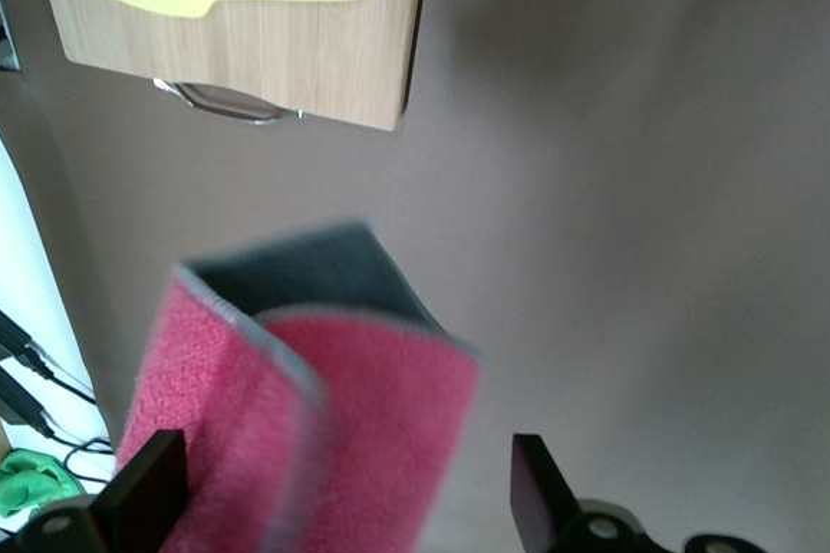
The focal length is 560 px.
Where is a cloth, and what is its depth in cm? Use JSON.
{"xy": [318, 391], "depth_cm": 14.1}
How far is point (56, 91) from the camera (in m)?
0.416
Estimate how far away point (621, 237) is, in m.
0.377
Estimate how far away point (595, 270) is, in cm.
39.8
